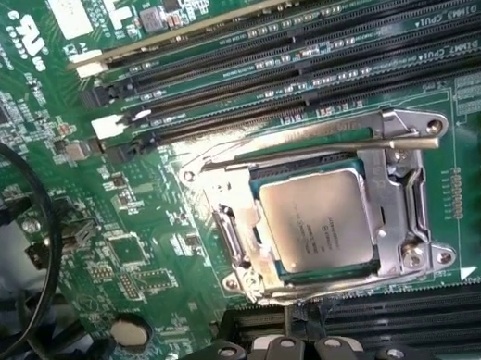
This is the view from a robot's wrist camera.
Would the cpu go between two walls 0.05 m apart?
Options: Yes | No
Yes
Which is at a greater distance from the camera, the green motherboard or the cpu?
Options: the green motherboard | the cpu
the green motherboard
